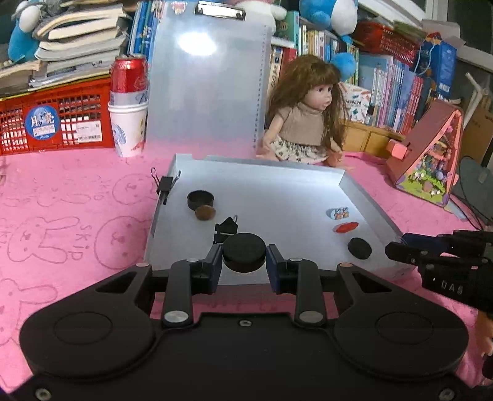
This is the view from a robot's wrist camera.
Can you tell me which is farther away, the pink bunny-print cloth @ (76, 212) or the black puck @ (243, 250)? That's the pink bunny-print cloth.
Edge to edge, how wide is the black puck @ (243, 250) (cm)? Somewhere near 2.4 cm.
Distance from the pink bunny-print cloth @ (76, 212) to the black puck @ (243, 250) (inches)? approx 9.5 in
